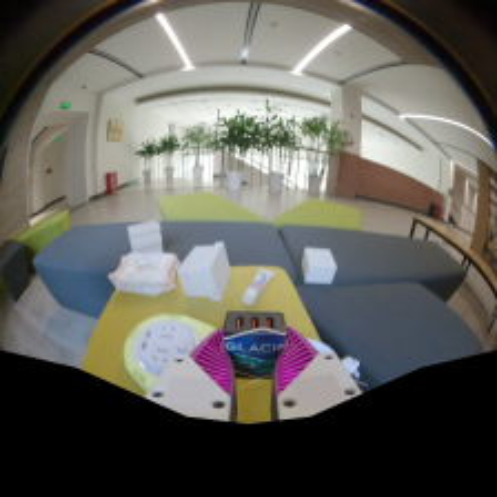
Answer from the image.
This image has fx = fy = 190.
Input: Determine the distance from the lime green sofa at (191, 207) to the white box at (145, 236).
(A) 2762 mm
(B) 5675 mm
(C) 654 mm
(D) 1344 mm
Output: C
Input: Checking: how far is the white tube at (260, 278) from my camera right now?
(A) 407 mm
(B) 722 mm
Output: A
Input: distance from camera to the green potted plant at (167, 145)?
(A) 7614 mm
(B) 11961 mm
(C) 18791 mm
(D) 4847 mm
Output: D
